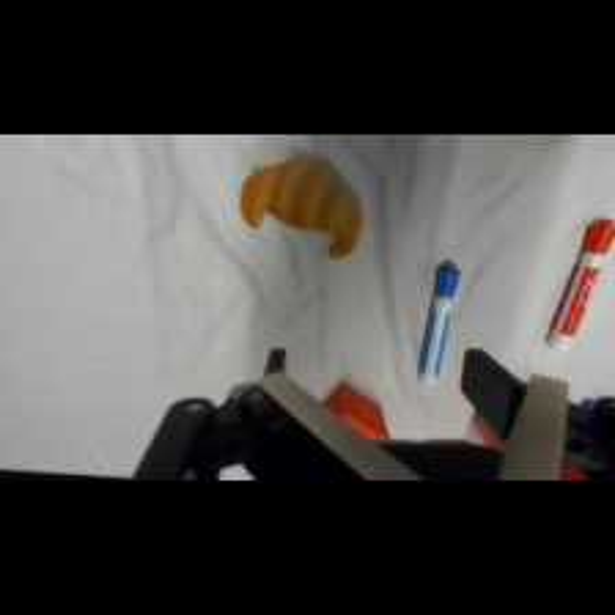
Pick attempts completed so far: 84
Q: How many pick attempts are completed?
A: 84 pick attempts
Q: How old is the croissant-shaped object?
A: I can't tell its age from the photo.
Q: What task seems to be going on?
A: Picking up objects from a cloth
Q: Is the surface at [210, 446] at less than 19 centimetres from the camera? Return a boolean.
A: True
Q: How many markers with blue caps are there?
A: There is one marker with a blue cap.
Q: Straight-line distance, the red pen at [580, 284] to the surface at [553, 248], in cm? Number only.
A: 4.4
